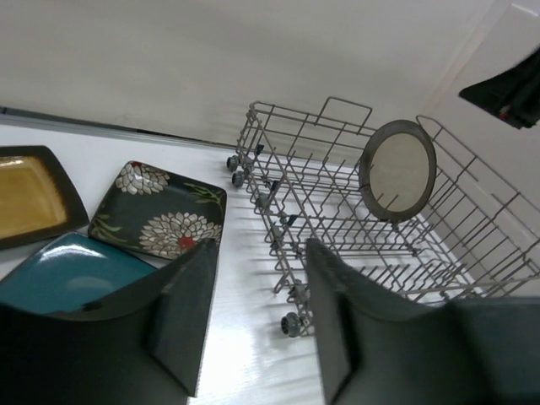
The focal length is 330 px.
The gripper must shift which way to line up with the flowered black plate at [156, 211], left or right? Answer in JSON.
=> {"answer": "left"}
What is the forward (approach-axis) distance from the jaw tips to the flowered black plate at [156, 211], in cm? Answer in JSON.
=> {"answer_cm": 26.1}
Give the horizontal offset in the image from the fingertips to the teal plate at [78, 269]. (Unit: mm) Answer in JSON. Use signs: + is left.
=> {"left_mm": 239}
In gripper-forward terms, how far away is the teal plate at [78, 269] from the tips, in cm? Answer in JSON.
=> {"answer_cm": 11.9}
